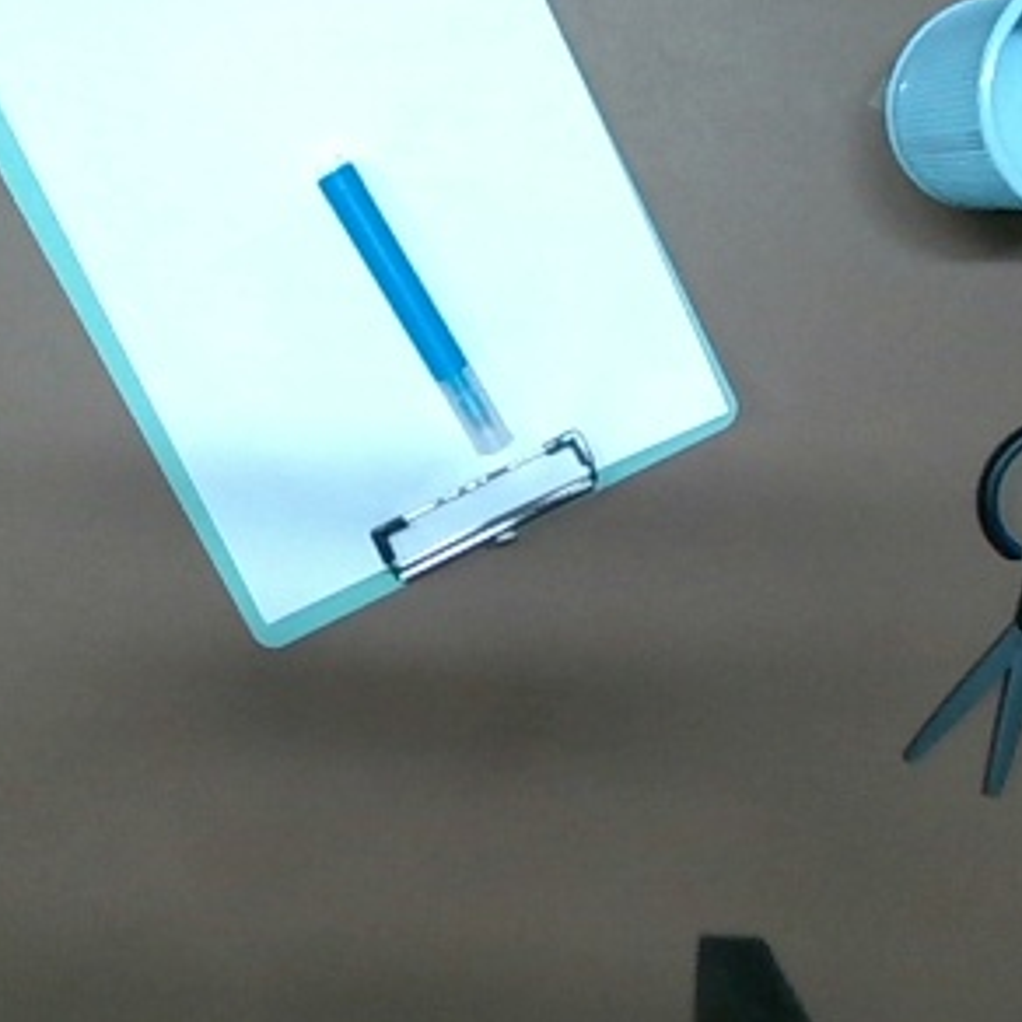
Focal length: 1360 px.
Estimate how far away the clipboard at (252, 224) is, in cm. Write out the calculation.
Real size ≈ 22.0 cm
Edge pixels: (81, 317), (567, 55)
Apparent size = √((567 − 81)² + (317 − 55)²) = 552 px
Distance = focal length × real size / apparent size = 1360 × 22.0 / 552 = 54.2 cm
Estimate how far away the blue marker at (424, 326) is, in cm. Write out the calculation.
Real size ≈ 12.9 cm
Edge pixels: (333, 170), (497, 451)
Apparent size = √((497 − 333)² + (451 − 170)²) = 325 px
Distance = focal length × real size / apparent size = 1360 × 12.9 / 325 = 54.0 cm
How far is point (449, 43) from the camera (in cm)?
52.7
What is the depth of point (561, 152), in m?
0.533
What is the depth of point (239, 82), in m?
0.532
